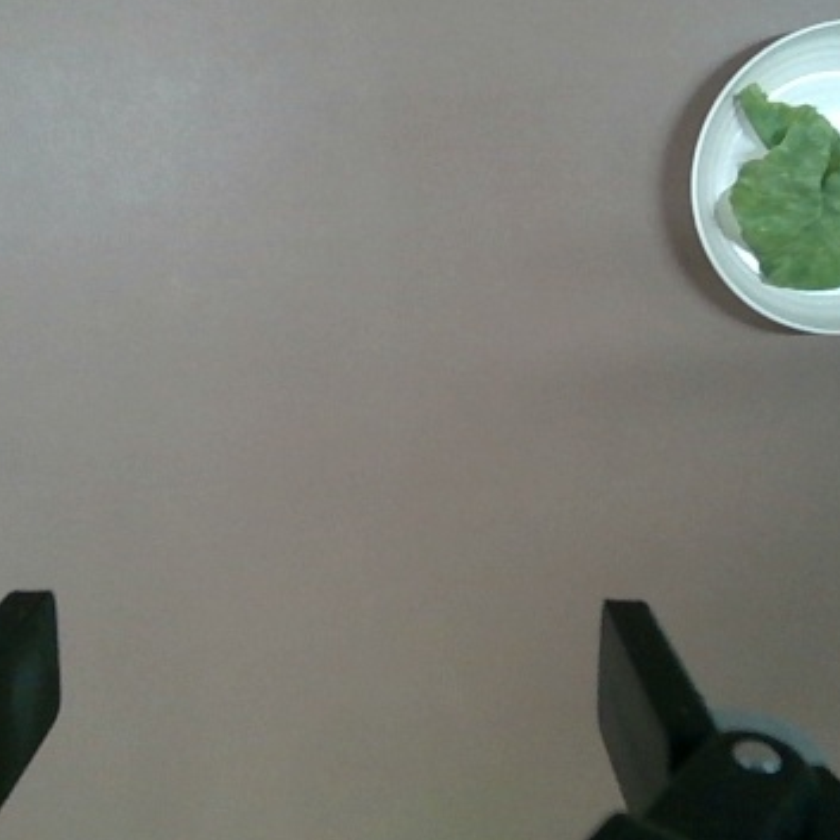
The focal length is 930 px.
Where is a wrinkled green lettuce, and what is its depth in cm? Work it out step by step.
Pixel: (812, 203)
Edges: (802, 289), (819, 111)
Size in the image = sqrt((819 - 802)**2 + (289 - 111)**2) = 179 px
Actual size ~ 11.4 cm
Depth = focal length * actual size / size in the image = 930 * 11.4 / 179 = 59.2 cm
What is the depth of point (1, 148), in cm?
60.9
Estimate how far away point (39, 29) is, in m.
0.599
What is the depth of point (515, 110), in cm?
60.0
